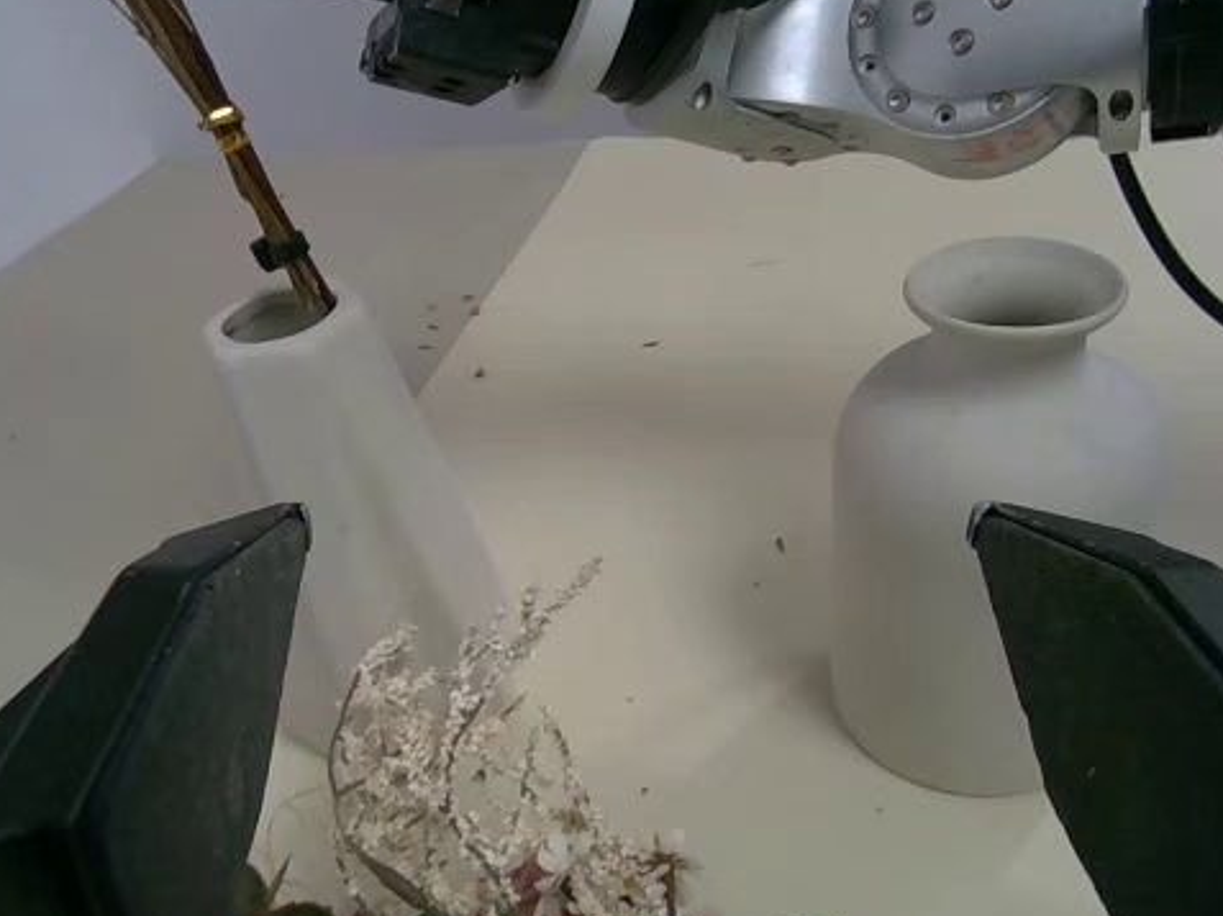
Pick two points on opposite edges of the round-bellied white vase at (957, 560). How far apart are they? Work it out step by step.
True span ≈ 14.4 cm
Endpoints: (875, 758), (1086, 251)
Span in the image = √((1086 − 875)² + (758 − 251)²) = 549 px
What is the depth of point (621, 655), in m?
0.333
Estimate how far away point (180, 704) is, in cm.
7.0
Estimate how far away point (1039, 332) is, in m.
0.206
